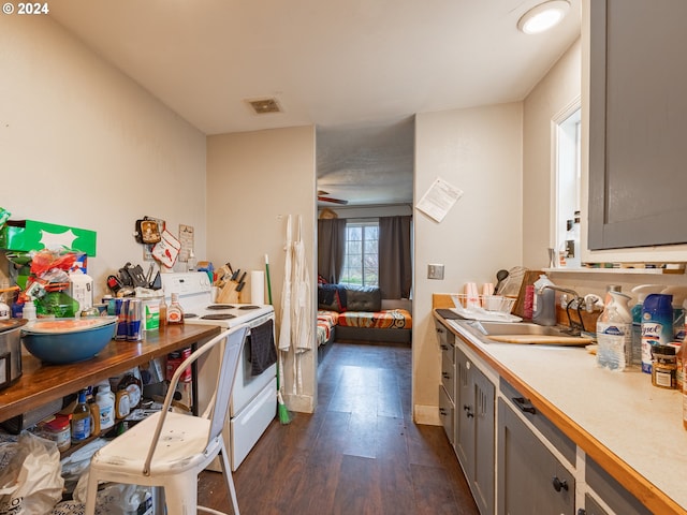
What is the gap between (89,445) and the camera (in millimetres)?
1318

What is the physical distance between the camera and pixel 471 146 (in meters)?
2.18

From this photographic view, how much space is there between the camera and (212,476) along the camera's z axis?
1.68m

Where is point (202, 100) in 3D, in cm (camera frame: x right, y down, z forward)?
(-102, -114, 205)

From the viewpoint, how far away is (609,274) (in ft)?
4.42

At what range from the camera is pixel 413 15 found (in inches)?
53.4

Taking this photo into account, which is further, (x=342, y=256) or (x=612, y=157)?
(x=342, y=256)

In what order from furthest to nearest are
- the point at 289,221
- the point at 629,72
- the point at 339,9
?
the point at 289,221
the point at 339,9
the point at 629,72

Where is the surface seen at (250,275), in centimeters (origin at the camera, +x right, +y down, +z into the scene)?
(-82, 16, 249)

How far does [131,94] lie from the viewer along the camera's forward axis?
6.00 feet

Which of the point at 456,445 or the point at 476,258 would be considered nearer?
the point at 456,445

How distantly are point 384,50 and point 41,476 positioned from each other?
2.32 m

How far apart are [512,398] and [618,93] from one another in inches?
37.7

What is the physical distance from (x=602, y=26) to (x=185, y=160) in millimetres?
2537

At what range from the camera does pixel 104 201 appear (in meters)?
1.65

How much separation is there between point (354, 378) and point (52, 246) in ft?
8.82

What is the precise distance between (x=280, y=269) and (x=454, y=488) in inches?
73.6

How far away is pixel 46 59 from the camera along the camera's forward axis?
1.36m

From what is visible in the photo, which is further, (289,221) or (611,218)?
(289,221)

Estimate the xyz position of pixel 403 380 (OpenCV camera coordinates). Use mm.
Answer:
(639, 1319, 3045)

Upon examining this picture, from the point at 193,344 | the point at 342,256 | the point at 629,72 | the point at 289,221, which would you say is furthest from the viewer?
the point at 342,256

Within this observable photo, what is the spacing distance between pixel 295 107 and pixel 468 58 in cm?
120

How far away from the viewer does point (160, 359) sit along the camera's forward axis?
67.2 inches
